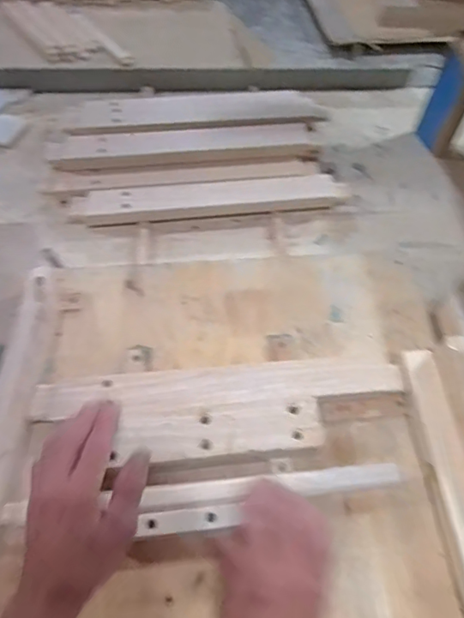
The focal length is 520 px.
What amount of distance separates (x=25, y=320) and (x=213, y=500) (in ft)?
0.997

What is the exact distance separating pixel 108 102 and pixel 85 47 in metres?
1.346

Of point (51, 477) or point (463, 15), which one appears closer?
point (51, 477)

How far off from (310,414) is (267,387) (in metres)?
0.058

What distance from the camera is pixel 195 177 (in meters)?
0.799

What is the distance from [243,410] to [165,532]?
5.72 inches

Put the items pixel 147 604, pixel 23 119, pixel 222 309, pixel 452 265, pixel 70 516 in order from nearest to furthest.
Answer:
1. pixel 70 516
2. pixel 147 604
3. pixel 222 309
4. pixel 452 265
5. pixel 23 119

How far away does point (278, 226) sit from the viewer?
2.632 ft

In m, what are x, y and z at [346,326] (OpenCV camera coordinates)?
(0.153, 0.022, 0.685)

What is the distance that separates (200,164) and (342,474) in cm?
49.7

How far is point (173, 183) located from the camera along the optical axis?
795 mm

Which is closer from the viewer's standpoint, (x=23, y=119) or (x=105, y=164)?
(x=105, y=164)

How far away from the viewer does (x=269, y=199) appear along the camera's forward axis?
31.99 inches

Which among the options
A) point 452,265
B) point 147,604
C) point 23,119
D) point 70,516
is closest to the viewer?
point 70,516

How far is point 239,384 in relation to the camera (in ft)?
1.984

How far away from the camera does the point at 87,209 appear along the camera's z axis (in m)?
0.780

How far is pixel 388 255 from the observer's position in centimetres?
75.5

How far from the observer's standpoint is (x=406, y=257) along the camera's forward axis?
766 millimetres

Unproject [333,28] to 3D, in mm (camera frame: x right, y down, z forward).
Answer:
(450, -1246, 2205)

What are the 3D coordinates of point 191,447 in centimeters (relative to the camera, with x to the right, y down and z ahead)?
(-4.2, 14.7, 56.5)

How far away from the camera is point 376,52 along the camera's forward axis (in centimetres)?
209.4

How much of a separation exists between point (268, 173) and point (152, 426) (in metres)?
0.440

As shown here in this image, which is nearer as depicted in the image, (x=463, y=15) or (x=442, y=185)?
(x=463, y=15)
